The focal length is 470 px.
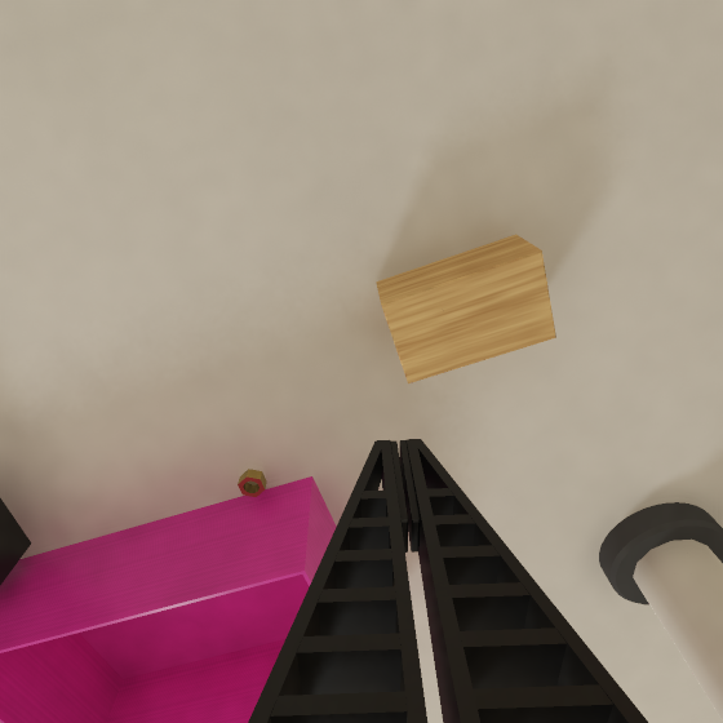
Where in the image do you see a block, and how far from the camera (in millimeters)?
[468,307], 235 millimeters

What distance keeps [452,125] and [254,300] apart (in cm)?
13.7

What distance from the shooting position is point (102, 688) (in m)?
0.391

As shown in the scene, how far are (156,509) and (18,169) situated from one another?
0.224m

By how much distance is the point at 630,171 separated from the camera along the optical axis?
0.805ft

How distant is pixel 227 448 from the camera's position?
12.34 inches

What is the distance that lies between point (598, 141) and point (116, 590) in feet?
1.217

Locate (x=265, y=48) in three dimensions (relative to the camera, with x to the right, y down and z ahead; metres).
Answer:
(-0.044, -0.142, 0.216)

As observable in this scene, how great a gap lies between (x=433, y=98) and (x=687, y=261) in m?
0.170

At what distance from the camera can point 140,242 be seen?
0.252 m

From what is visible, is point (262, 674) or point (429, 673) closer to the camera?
point (262, 674)

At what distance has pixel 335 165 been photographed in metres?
0.239

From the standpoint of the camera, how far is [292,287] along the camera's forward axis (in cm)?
26.6

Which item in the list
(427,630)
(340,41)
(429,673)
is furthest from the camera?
(429,673)

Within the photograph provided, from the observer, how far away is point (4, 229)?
9.70 inches

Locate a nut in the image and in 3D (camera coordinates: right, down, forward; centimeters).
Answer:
[252, 488], at (-7.5, 8.7, 32.4)

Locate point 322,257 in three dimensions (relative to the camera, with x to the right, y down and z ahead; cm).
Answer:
(-2.2, -5.7, 25.9)

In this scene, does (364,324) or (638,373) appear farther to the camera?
(638,373)

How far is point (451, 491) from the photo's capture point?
113 millimetres

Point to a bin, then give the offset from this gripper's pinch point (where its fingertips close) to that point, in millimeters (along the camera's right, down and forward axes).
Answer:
[168,647], offset (-172, 213, 261)
